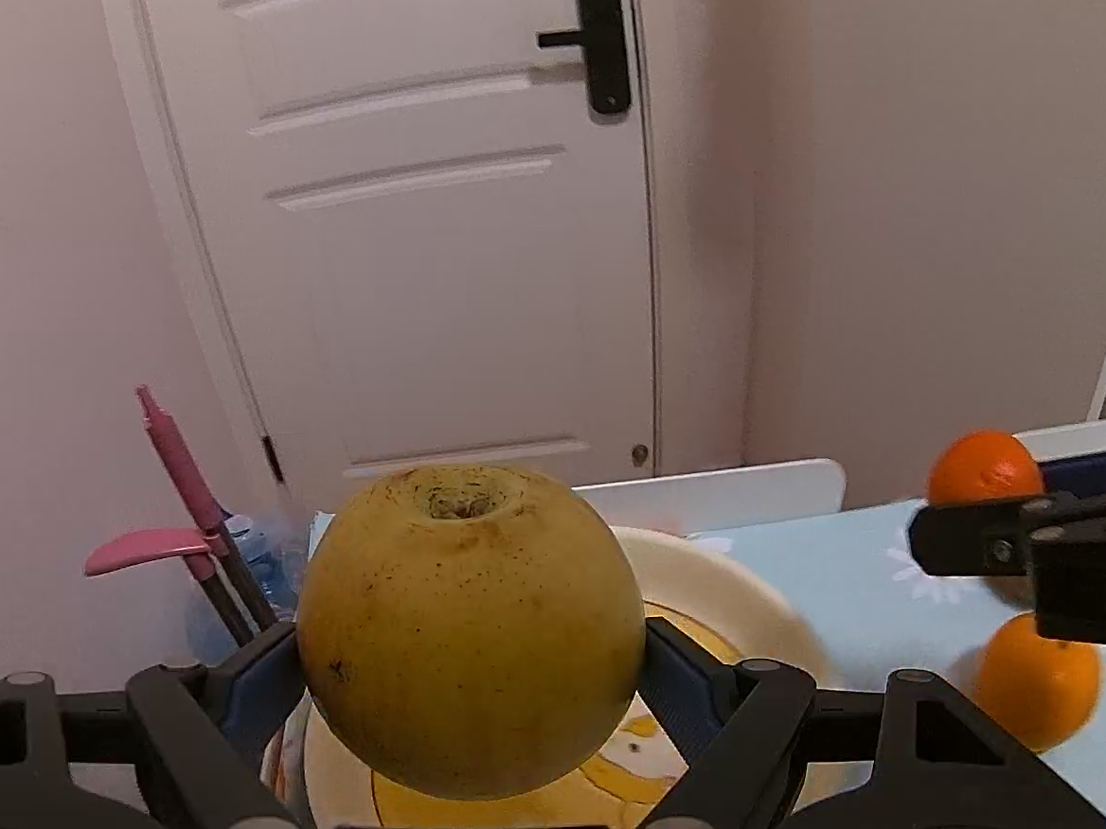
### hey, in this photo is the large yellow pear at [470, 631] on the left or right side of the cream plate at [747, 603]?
Left.

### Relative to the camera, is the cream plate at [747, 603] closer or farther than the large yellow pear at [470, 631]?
Farther.

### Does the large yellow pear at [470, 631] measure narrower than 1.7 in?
No.

